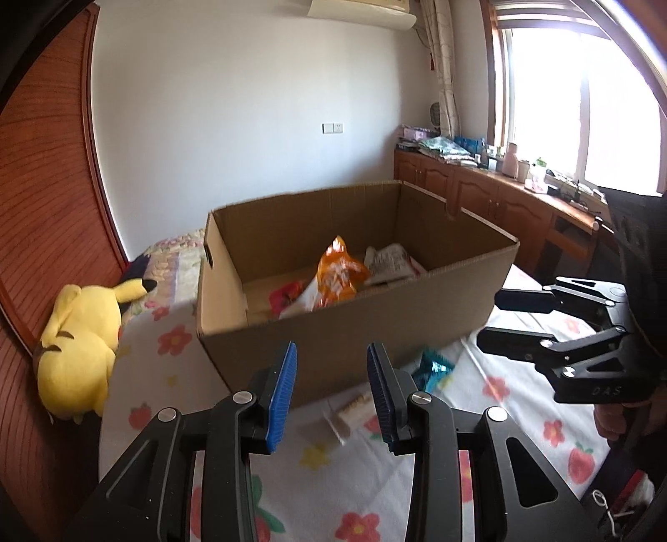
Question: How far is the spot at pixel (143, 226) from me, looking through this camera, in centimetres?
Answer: 151.2

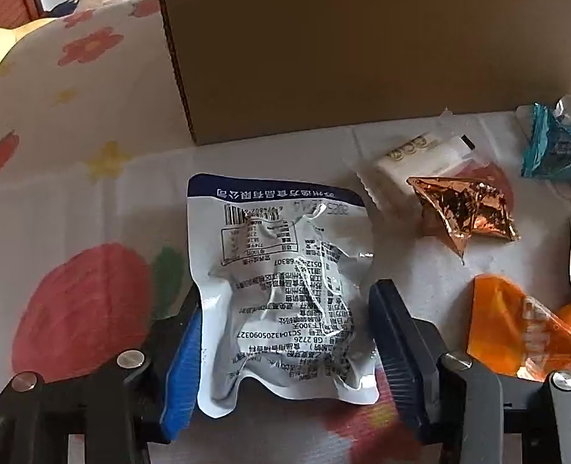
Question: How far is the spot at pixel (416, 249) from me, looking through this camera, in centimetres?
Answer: 13.1

